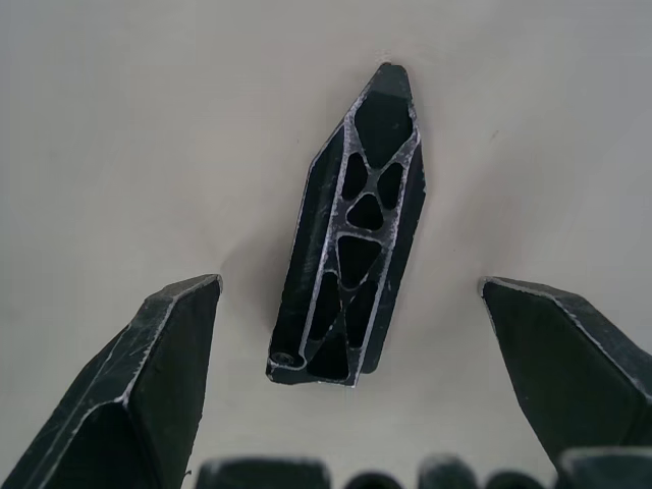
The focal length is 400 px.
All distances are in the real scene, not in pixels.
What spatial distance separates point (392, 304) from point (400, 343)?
16 millimetres

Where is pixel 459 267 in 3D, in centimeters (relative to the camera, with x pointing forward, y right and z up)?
(9.8, 3.2, -0.6)

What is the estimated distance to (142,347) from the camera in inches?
2.53

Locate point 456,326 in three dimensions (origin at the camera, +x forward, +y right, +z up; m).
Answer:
(0.101, 0.032, -0.021)

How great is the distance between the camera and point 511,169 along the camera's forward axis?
9.3 cm

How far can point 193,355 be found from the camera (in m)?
0.080

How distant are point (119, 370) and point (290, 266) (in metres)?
0.040

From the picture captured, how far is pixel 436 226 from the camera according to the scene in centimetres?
9.7

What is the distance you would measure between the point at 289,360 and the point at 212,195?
0.043 m

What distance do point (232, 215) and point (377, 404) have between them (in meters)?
0.060

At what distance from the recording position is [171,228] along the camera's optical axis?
100 mm

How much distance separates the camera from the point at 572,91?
89 millimetres

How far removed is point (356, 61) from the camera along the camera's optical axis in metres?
0.088

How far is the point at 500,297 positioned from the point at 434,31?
63 millimetres

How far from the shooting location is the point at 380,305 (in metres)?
0.091

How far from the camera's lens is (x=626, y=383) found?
0.061 m

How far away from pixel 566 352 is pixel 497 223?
0.111 feet

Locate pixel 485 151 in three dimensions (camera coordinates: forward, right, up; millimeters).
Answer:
(92, 36, 22)
